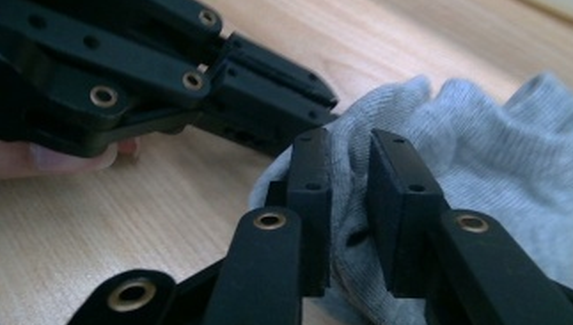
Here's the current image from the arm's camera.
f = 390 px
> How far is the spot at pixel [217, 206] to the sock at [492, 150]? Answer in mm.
86 mm
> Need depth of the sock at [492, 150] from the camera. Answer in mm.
93 mm
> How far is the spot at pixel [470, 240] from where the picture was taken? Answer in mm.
59 mm
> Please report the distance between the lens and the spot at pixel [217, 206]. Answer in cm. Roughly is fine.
13 cm
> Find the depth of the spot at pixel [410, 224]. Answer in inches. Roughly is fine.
3 in
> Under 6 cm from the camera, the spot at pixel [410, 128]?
No
